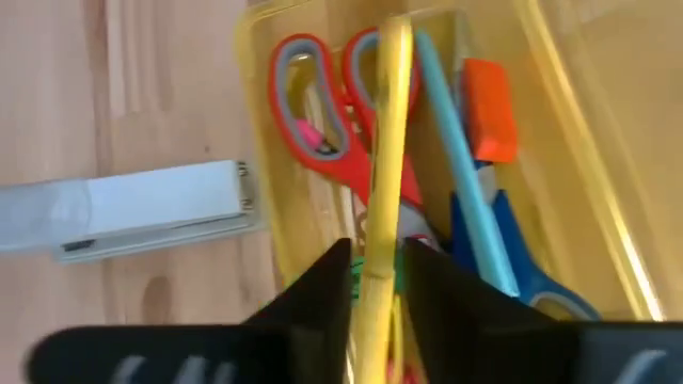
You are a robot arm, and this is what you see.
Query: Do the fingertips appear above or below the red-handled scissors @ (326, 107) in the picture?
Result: below
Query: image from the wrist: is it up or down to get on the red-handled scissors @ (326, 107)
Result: up
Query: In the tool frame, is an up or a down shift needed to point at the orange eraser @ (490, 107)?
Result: up
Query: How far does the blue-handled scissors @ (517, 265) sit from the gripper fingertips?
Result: 0.064 m
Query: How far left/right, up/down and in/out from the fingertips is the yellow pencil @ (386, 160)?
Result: 0.001 m right, then 0.029 m up, then 0.000 m forward
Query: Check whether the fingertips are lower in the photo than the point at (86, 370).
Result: no
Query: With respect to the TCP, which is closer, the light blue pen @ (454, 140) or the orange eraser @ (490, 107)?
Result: the light blue pen
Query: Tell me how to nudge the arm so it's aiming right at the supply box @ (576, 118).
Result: 0.096 m right, then 0.031 m up
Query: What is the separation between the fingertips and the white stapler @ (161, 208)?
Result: 0.093 m
